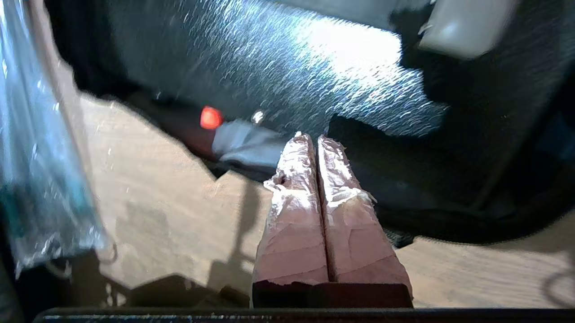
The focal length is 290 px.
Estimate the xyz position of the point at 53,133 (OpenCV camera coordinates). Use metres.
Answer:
(-0.375, -0.049, 0.460)

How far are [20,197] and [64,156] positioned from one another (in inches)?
4.28

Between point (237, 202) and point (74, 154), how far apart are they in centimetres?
31.0

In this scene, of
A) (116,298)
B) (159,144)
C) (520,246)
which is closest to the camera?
(520,246)

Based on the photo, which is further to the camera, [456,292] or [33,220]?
[33,220]

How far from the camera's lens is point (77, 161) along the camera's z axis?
0.50m

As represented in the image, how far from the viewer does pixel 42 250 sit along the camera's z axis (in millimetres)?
535

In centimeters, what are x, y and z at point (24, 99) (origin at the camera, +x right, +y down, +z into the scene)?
(-39.8, -9.9, 43.4)

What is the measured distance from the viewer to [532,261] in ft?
0.94

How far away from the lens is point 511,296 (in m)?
0.31

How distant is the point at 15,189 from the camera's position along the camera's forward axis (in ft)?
1.59

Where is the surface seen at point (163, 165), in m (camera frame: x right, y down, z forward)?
(-0.190, 0.003, 0.445)

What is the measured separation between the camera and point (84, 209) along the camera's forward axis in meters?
0.53

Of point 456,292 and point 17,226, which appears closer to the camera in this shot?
point 456,292

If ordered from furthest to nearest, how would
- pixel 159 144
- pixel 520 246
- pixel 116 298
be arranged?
pixel 116 298
pixel 159 144
pixel 520 246

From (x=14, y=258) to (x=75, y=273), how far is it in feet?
0.52

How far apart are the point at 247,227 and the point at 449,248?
0.856 ft

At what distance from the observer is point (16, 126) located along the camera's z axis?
45.0 centimetres

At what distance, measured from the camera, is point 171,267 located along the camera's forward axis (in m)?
0.54

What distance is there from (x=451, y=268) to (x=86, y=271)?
0.75 meters

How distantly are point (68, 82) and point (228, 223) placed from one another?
336 mm

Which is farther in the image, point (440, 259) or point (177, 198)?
point (177, 198)

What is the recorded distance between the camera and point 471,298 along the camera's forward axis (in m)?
0.33
